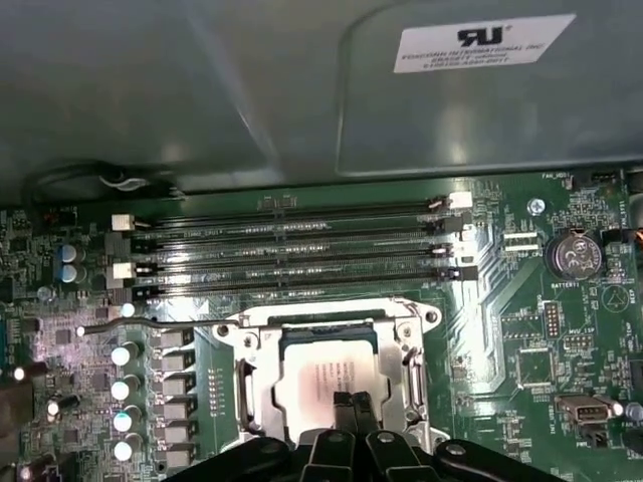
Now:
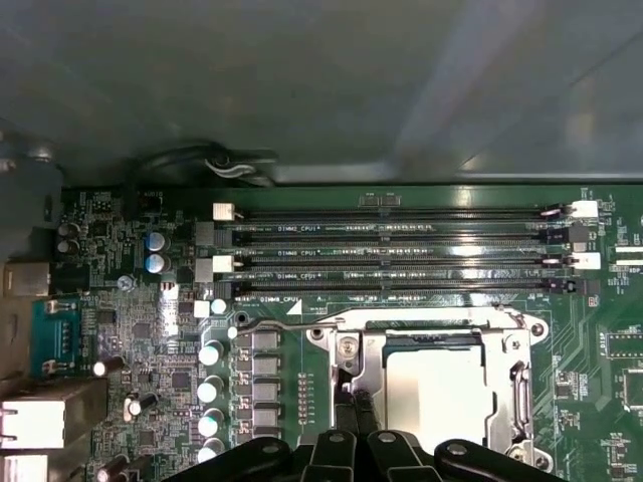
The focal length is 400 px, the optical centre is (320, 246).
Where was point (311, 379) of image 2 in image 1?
[220, 373]
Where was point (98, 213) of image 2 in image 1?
[18, 229]
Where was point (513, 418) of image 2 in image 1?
[408, 401]
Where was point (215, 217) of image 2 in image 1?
[114, 228]
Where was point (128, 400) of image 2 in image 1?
[50, 401]
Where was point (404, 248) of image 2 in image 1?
[301, 246]
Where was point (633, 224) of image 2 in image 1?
[520, 211]
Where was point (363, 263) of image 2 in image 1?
[263, 263]
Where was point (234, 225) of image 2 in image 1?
[142, 234]
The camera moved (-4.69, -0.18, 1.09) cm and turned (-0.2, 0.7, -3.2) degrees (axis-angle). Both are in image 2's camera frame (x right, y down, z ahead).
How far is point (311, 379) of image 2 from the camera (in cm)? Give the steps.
Same point in image 1: (220, 373)
Lens distortion: small
Corrected for the turn = (220, 373) rotated by (0.2, -0.7, 3.2) degrees = (208, 366)
Parallax in x = 208 - 311 = -103 px
Pixels from centre = 208 - 320 = -112 px
Depth = (focal length × move right - pixels from centre × move ahead) / parallax = (400 × (-4.69) - (-112) × 1.09) / (-103) = (-1876 - (-122.08)) / (-103) = -1753.92 / (-103) = 17.0 cm
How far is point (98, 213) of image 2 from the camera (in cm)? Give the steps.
Same point in image 1: (18, 229)
Lens distortion: small
Corrected for the turn = (18, 229) rotated by (0.2, -0.7, 3.2) degrees = (12, 210)
Parallax in x = 12 - 98 = -86 px
Pixels from centre = 12 - 320 = -308 px
Depth = (focal length × move right - pixels from centre × move ahead) / parallax = (400 × (-4.69) - (-308) × 1.09) / (-86) = (-1876 - (-335.72)) / (-86) = -1540.28 / (-86) = 17.9 cm
